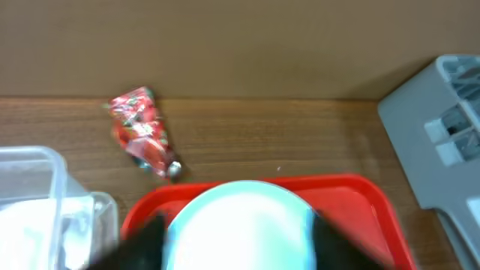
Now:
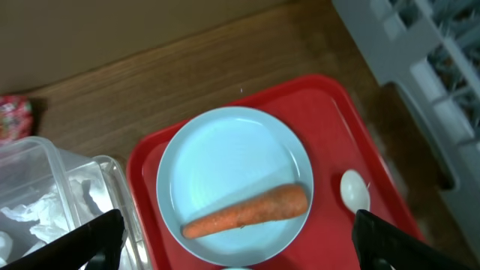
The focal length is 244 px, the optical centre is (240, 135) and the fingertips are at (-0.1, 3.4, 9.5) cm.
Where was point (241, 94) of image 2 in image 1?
[278, 173]
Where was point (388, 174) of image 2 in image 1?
out of view
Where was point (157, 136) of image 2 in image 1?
[176, 189]
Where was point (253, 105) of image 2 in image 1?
[290, 188]
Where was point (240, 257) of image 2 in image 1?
out of view
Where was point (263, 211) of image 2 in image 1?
out of view
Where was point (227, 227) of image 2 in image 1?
out of view
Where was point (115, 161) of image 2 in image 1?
[114, 205]
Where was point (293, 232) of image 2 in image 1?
out of view
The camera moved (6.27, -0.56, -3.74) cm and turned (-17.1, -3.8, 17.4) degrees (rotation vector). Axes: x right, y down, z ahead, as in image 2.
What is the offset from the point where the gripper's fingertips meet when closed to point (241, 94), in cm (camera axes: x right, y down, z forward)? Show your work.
In image 1: (278, 173)
Lens distortion: small
With the camera's turn undone = (278, 173) rotated by (17.1, 3.8, -17.4) degrees = (294, 85)
Disparity in x = 294 - 241 = 53 px
Pixels from centre = 294 - 240 = 54 px
Depth = (focal length * move right - pixels from centre * move ahead) / disparity = (244 * 6.27 - 54 * (-3.74)) / 53 = (1529.88 - (-201.96)) / 53 = 1731.84 / 53 = 32.7 cm
Right of the camera = (x - centre x) * depth / focal length = (241 - 240) * 32.7 / 244 = 0.1 cm
Down from the camera = (y - centre y) * depth / focal length = (94 - 135) * 32.7 / 244 = -5.5 cm
Offset = (right, down, depth) - fingertips = (0.1, -5.5, 32.7) - (-0.1, 3.4, 9.5) = (0.2, -8.9, 23.2) cm
Between the fingers? no
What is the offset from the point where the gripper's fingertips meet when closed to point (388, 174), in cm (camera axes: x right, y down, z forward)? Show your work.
In image 1: out of view, so can't triangulate
Depth ~ 29.3 cm
Right of the camera ~ 18.0 cm
Down from the camera ~ 4.7 cm
Offset = (right, down, depth) - fingertips = (18.0, 4.7, 29.3) - (-0.1, 3.4, 9.5) = (18.1, 1.3, 19.8) cm
Between the fingers? no
